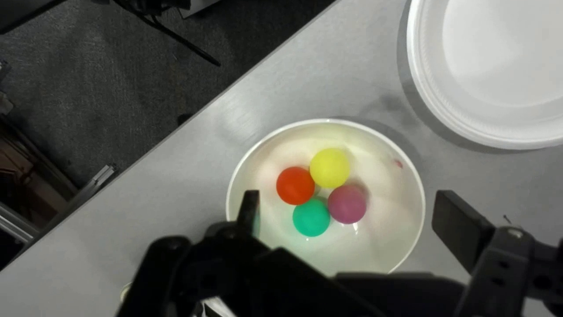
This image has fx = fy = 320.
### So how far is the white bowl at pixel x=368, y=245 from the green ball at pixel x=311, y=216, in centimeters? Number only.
6.8

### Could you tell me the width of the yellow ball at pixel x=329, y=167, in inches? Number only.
1.5

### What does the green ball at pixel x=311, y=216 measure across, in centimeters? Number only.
3.7

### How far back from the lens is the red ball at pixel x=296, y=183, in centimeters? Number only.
31.8

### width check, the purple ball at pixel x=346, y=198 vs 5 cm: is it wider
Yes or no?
No

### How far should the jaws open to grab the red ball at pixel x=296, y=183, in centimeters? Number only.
3.8

